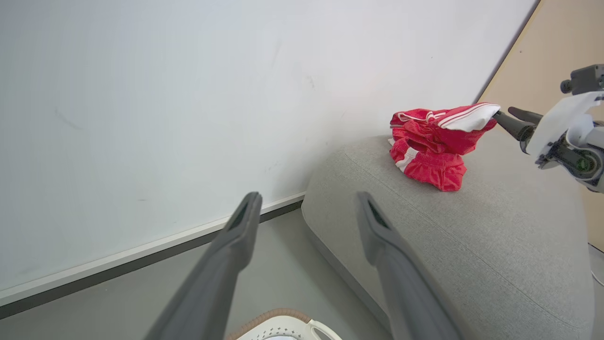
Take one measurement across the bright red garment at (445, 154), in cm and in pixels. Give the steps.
Actual size ≈ 15.6 cm
Edges: (445, 110), (445, 191)
Size in the image = 191 − 110 = 81 px
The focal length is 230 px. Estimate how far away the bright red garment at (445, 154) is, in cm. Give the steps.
Distance from the camera = focal length × actual size ÷ size in the image = 230 × 15.6 ÷ 81 = 44.3 cm
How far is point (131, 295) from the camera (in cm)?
47.9
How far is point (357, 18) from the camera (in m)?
0.511
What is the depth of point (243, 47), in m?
0.397
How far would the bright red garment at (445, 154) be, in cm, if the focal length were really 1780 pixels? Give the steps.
Distance from the camera = focal length × actual size ÷ size in the image = 1780 × 15.6 ÷ 81 = 342.8 cm
